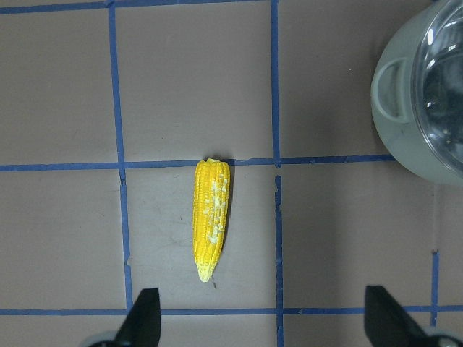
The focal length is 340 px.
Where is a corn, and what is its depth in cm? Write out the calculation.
Location: (213, 173)
Edge pixels: (205, 281), (213, 159)
Span in the image = √((213 − 205)² + (281 − 159)²) = 122 px
Actual span ≈ 18.0 cm
Distance from the camera = focal length × actual span ÷ span in the image = 340 × 18.0 ÷ 122 = 50.2 cm
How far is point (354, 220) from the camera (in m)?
0.51
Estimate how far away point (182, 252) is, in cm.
52.5
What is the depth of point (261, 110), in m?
0.50
